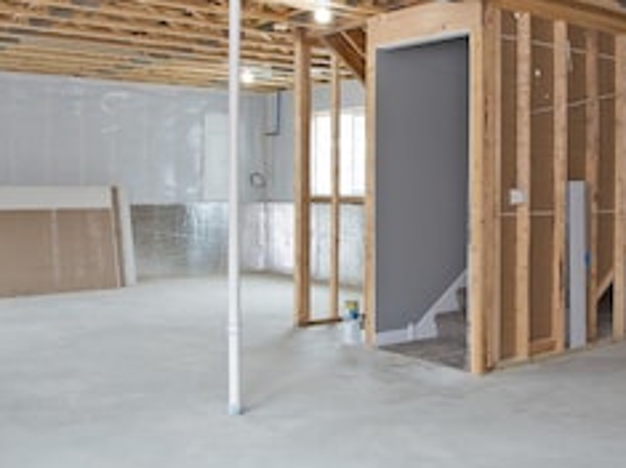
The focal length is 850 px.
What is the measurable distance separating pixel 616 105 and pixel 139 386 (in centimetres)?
410

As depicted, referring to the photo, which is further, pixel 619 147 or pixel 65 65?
pixel 65 65

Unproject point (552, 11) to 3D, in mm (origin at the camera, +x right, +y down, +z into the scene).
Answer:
(1736, -1610, 5935)

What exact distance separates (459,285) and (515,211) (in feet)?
4.20

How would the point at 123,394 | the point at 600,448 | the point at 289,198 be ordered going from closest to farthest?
the point at 600,448
the point at 123,394
the point at 289,198

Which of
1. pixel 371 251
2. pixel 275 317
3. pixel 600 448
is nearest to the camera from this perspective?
pixel 600 448

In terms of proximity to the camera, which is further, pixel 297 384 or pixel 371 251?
pixel 371 251

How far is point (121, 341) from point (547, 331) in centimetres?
321

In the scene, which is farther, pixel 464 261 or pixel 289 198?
pixel 289 198

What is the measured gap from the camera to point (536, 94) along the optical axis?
5878 millimetres

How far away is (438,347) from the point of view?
6303mm

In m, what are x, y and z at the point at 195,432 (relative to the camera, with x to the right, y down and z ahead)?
(-0.57, 0.96, 4.29)

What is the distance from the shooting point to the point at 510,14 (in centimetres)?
562

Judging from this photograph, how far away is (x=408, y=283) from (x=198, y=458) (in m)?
3.01

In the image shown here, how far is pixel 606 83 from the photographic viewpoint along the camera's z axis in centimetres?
645

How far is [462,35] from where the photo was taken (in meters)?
5.82

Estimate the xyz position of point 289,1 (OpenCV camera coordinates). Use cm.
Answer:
(-16, -163, 582)

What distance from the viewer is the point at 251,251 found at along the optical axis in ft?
39.5

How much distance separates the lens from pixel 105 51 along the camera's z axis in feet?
28.5

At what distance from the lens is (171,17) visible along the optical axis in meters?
6.92

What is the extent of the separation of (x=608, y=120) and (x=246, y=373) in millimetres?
3413

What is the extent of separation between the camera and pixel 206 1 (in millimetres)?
6445

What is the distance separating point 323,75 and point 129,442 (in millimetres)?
6862
